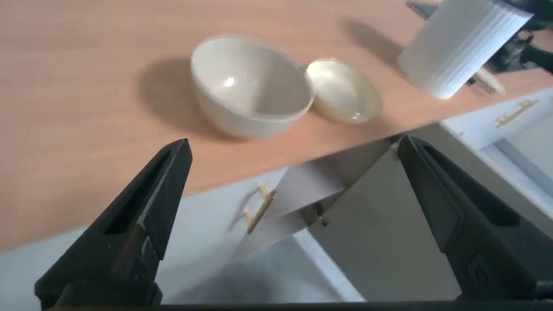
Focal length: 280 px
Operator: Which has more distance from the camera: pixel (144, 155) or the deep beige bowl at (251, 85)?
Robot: The deep beige bowl at (251, 85).
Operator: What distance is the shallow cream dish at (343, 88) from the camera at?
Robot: ~47.3 cm.
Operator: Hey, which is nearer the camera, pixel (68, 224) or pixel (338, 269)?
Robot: Pixel (68, 224).
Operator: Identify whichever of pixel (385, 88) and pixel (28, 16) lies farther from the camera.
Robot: Pixel (385, 88).
